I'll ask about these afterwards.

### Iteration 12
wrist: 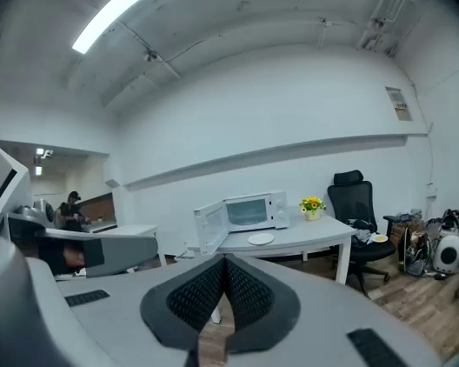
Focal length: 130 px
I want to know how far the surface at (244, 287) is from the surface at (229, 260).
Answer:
2.5cm

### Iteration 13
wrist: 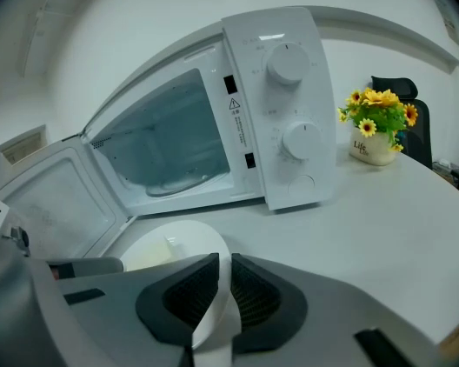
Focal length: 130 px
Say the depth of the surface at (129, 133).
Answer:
31.6cm
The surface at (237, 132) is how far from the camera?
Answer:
17.0cm
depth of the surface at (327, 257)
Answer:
11.9cm
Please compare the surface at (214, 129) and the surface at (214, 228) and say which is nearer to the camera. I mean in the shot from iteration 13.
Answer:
the surface at (214, 228)
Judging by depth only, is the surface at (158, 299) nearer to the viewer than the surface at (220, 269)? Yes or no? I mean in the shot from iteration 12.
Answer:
yes
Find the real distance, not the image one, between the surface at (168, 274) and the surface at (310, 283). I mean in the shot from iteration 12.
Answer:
8.6cm
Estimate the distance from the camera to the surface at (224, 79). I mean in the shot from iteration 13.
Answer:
13.7cm
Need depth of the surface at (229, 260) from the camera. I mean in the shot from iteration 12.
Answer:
9.9cm
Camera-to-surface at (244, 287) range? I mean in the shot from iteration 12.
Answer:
7.9cm
